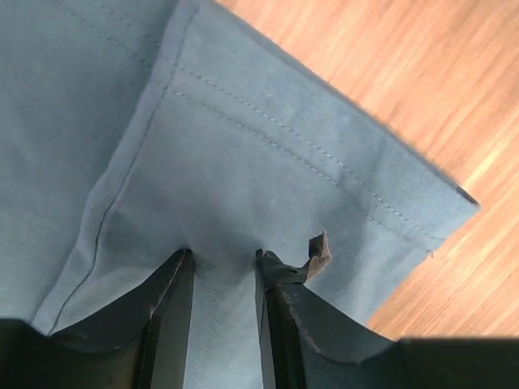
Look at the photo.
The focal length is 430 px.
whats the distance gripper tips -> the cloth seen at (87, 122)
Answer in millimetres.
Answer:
Around 64 millimetres.
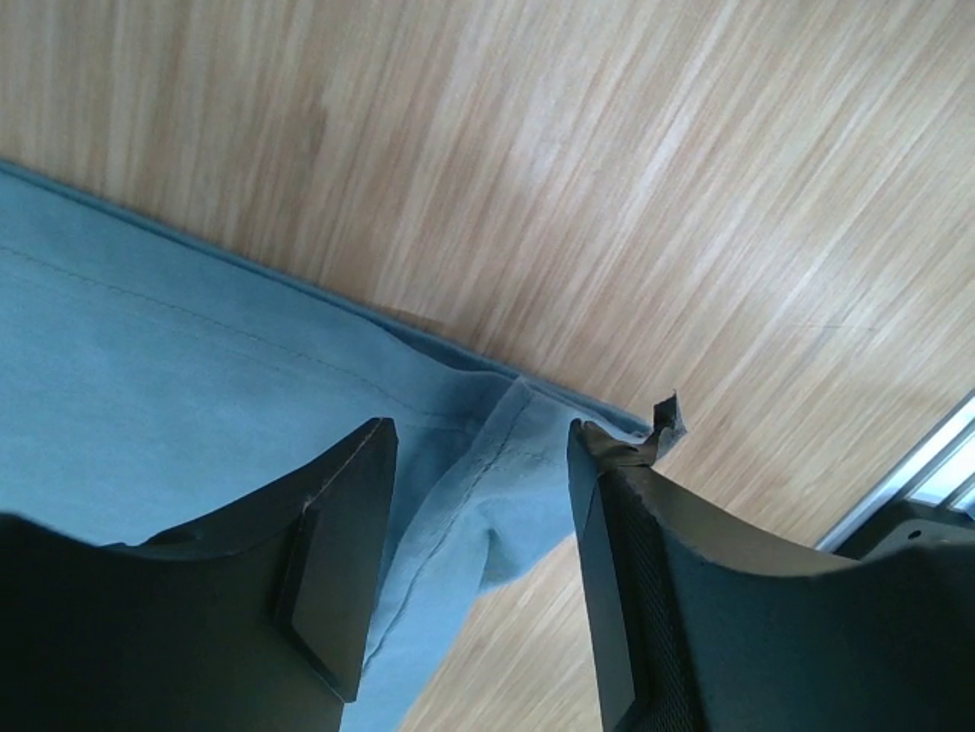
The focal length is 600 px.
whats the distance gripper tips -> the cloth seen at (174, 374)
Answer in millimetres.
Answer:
Around 81 millimetres.
